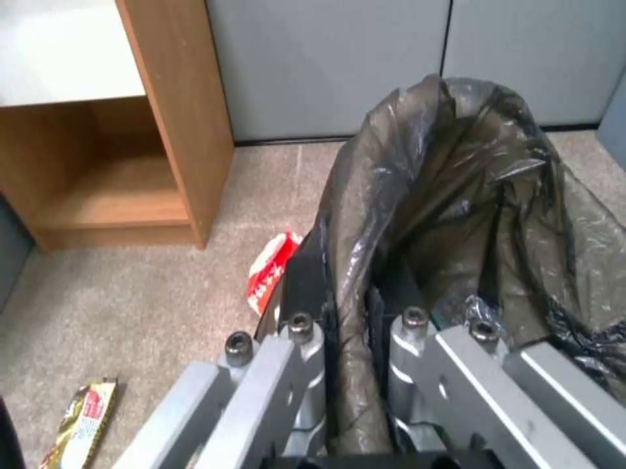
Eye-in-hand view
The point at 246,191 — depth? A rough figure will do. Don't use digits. Eighty-four centimetres.
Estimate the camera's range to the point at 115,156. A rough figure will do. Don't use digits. Eighty-six centimetres.
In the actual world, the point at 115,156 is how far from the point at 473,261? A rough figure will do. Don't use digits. Ninety-four centimetres.
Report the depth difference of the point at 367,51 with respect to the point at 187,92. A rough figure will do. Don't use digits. Fourteen centimetres.
